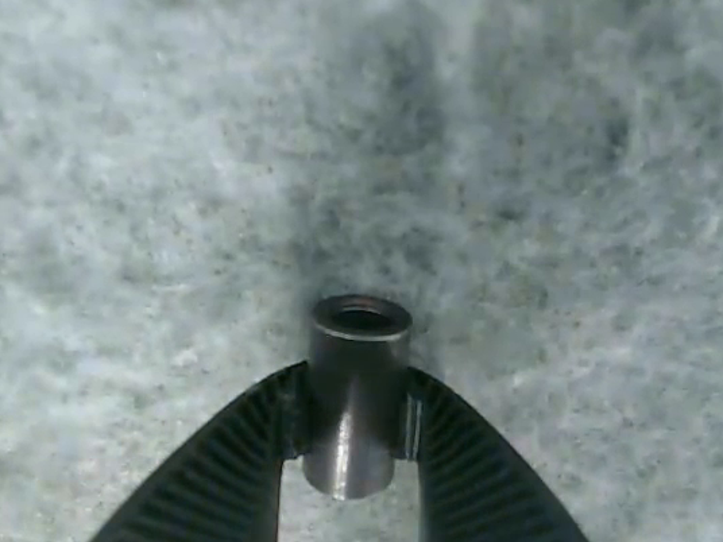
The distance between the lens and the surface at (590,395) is 12.7 centimeters.
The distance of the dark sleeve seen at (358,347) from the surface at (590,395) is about 5.6 centimeters.
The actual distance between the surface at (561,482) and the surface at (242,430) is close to 7.8 centimeters.
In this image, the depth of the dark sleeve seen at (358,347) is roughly 10.5 centimeters.
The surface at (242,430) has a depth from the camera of 10.4 centimeters.
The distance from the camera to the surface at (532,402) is 12.9 centimeters.
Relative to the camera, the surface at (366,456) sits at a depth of 11.3 centimeters.
